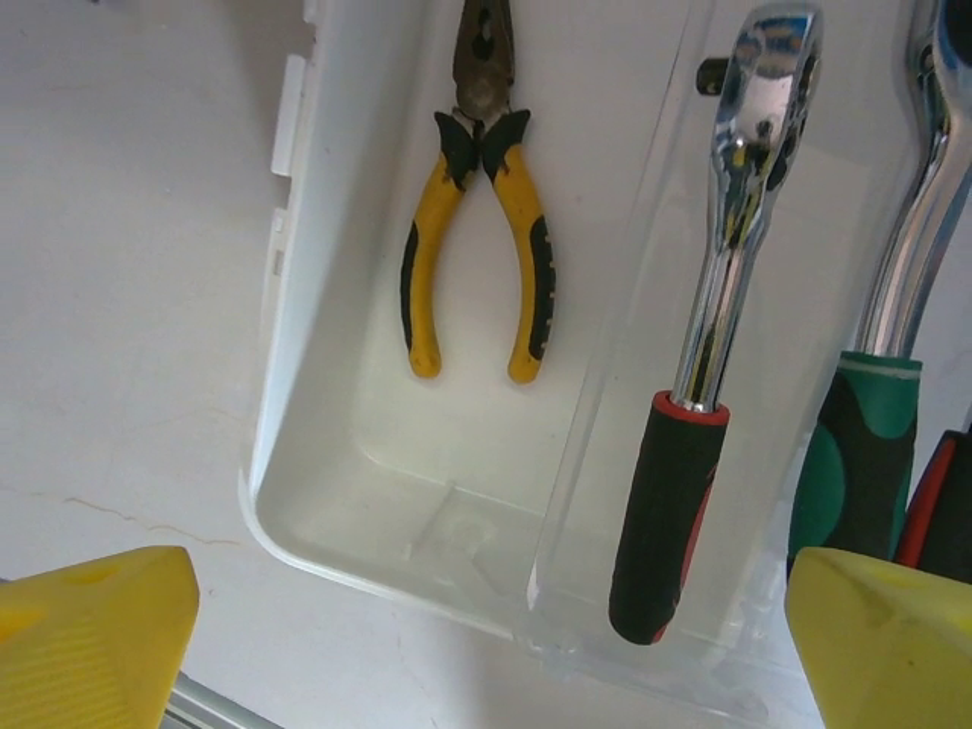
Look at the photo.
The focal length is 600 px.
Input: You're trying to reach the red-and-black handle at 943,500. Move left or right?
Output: Right, as far as I can tell.
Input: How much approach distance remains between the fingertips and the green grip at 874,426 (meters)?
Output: Something like 0.042 m.
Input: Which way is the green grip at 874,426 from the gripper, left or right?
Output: I'm going with right.
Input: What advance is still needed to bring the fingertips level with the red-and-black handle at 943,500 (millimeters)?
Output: 37 mm in the pointing direction.
